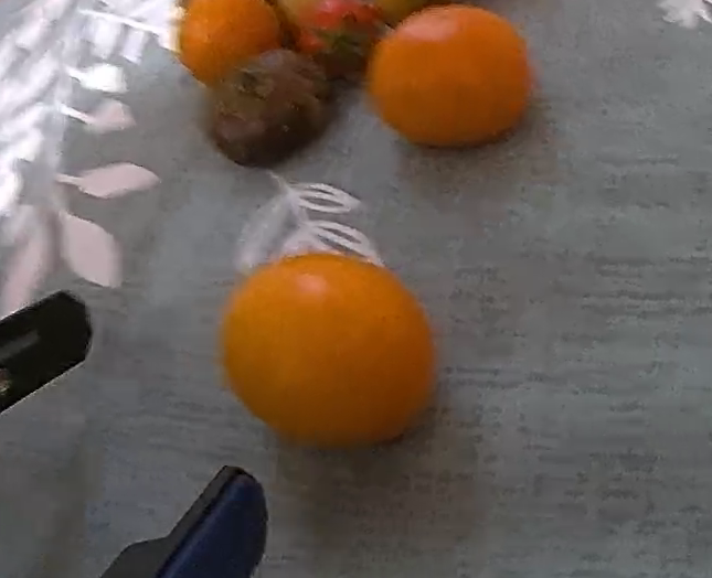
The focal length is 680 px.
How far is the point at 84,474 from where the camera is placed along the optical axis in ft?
0.523

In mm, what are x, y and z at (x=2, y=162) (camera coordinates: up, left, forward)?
(55, 167, 281)

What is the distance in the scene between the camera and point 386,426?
0.404 feet

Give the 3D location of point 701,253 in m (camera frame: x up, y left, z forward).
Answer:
(0.008, -0.072, 0.129)

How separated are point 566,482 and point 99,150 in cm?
21.1

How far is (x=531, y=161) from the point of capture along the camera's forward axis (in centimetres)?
16.2

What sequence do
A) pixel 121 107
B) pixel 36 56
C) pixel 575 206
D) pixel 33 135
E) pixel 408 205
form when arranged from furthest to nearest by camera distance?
pixel 36 56, pixel 33 135, pixel 121 107, pixel 408 205, pixel 575 206

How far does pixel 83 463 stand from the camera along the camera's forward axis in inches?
6.36

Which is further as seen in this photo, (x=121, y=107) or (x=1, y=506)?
(x=121, y=107)

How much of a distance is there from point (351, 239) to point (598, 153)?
6.5cm

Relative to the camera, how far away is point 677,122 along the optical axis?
15.2 cm

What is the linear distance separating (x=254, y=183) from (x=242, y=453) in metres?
0.084

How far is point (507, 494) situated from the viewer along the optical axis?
0.387 feet

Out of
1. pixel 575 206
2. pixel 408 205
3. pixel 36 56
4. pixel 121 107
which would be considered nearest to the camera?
pixel 575 206

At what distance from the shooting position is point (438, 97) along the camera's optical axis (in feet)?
0.527

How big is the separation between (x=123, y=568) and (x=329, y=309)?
56mm

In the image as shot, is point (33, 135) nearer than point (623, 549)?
No

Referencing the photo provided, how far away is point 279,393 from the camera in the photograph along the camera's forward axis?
123mm

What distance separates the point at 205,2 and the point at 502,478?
17.8 centimetres

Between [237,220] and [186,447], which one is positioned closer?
[186,447]

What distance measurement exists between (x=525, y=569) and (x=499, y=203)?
0.282 ft

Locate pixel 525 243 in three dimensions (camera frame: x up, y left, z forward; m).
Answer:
(0.010, -0.038, 0.148)

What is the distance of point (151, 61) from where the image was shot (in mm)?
277
